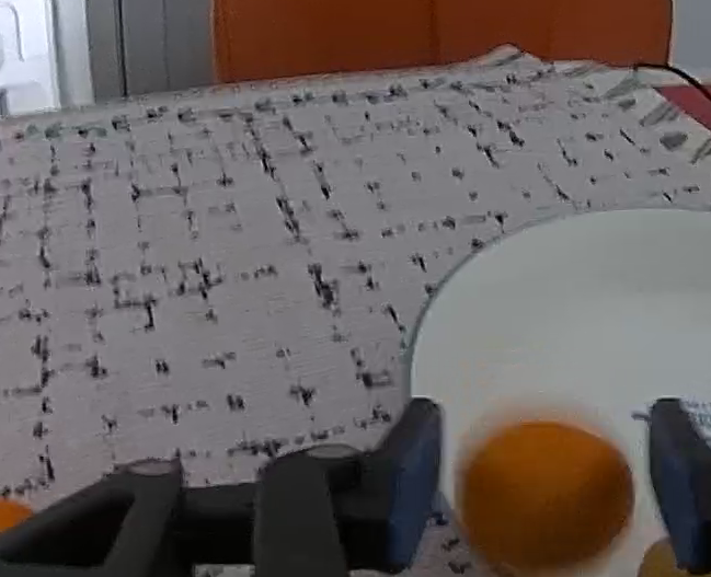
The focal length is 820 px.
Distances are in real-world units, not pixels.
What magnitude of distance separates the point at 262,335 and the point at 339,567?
22.0 cm

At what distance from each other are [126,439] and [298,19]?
0.486m

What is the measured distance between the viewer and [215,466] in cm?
24.7

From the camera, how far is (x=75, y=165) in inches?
15.89

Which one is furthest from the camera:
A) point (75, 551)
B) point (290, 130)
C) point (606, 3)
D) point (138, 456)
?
point (606, 3)

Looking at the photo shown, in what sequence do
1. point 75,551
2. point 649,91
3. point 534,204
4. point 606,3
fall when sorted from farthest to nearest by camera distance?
point 606,3 → point 649,91 → point 534,204 → point 75,551

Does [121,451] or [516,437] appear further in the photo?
[121,451]

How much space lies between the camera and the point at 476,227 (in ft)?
1.168

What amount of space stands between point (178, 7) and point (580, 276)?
4.932ft

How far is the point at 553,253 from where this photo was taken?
285 millimetres

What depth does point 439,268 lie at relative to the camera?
13.07 inches

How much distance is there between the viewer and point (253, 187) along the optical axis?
0.380 meters

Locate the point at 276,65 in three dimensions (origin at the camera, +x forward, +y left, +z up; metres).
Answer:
(0.646, 0.068, 0.178)

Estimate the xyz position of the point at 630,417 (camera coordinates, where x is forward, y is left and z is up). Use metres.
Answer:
(0.257, -0.090, -0.044)

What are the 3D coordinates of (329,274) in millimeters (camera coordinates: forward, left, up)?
(326, 11, 6)

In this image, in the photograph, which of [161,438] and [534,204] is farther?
[534,204]

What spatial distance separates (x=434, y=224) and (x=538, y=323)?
95 millimetres

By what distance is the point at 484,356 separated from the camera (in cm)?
25.2

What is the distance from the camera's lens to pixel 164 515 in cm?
9.1

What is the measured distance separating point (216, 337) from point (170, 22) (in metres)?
1.473

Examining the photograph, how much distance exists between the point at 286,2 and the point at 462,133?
0.295 meters

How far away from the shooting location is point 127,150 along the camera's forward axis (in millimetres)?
416

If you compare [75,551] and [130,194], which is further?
[130,194]
